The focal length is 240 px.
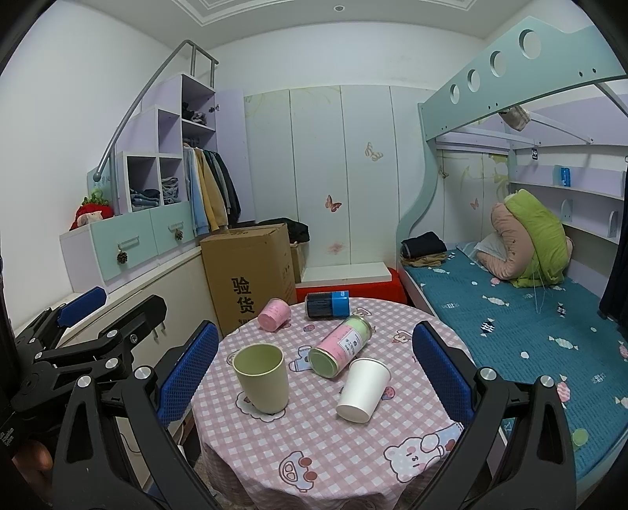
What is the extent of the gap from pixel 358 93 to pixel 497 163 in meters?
1.345

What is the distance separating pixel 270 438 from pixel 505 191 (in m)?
2.382

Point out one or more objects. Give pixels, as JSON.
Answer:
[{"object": "bed", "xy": [530, 325]}]

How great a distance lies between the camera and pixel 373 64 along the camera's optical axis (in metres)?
1.477

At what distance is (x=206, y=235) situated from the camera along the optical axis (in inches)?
56.26

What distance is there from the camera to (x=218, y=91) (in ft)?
5.039

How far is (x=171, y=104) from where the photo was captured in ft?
3.743

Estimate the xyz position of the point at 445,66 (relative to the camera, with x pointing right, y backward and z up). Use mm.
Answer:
(1159, -1399, 1657)

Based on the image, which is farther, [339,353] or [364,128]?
[364,128]

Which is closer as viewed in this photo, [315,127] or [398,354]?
[398,354]

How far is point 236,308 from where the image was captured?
1.330m

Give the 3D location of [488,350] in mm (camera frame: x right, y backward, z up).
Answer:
(670, -699, -363)

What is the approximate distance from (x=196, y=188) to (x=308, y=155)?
870 mm

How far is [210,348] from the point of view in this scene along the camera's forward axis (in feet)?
0.336

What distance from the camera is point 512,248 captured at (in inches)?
43.68

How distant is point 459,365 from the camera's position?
7.4 centimetres

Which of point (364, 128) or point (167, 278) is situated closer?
point (167, 278)

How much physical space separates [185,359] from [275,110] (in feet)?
6.480
